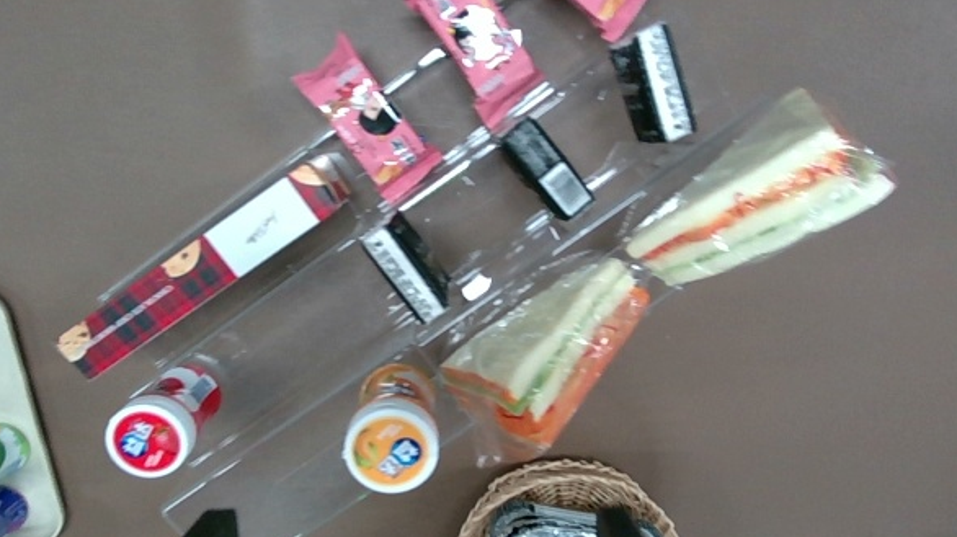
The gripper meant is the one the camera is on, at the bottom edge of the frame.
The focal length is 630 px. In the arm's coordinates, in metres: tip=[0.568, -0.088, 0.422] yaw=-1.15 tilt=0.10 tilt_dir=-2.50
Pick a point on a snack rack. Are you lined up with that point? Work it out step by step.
Snack rack: at (472, 257)
Spot straight below the gripper: (441, 279)
Gap right in the image ~ 0.026 m
Gap up in the image ~ -0.003 m
Image right, in the arm's axes = (cos(yaw), sin(yaw)) = (cos(-1.15), sin(-1.15)) = (0.408, -0.913)
Image up, in the arm's axes = (-sin(yaw), cos(yaw)) = (0.913, 0.408)
Move = gap right * image right + gap up * image up = 0.026 * (0.408, -0.913) + (-0.003) * (0.913, 0.408) = (0.008, -0.025) m
New position = tip + move = (0.568, -0.088) + (0.008, -0.025) = (0.576, -0.113) m
Length of the move = sqrt(0.008**2 + (-0.025)**2) = 0.026 m
Lined up (within 0.02 m)? 0.026 >= 0.02, so no
